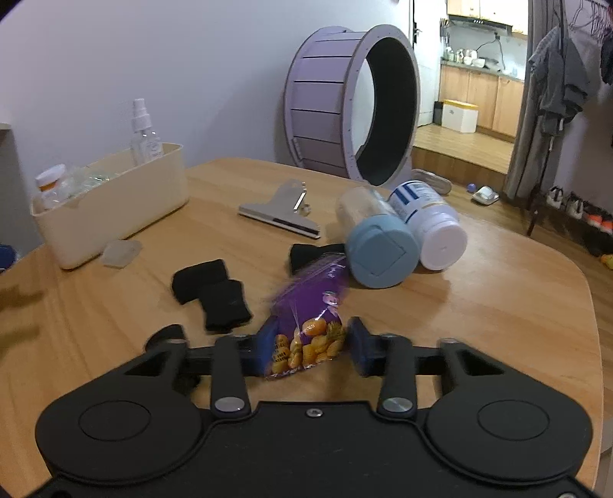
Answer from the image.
Along the camera's viewing axis, the white bottle at (428,218) is 19.8 cm out.
Looking through the camera, the surface at (514,87) is about 210.3 cm away.
Looking through the camera, the basket at (114,214) is about 23.4 cm away.
